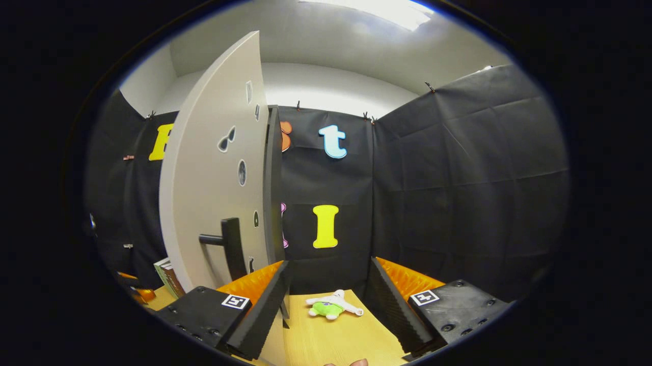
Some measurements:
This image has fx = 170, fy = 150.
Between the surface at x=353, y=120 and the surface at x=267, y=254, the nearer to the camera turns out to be the surface at x=267, y=254.
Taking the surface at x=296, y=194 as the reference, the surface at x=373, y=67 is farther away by 39.6 centimetres.
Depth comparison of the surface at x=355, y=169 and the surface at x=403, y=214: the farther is the surface at x=355, y=169.
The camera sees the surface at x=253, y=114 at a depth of 28.8 centimetres.
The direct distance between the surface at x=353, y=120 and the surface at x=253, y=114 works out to 108.4 centimetres.
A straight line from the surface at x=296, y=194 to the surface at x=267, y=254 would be 61.1 centimetres long.
